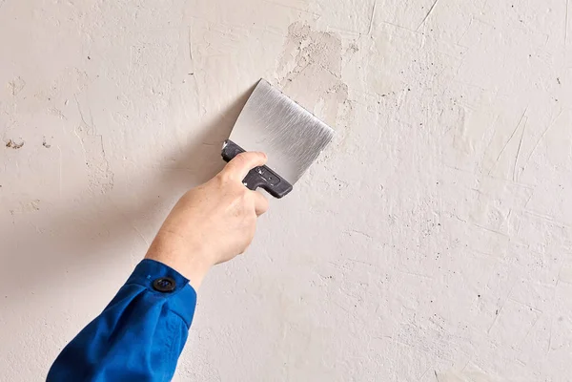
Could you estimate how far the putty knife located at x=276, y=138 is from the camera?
roughly 0.910m

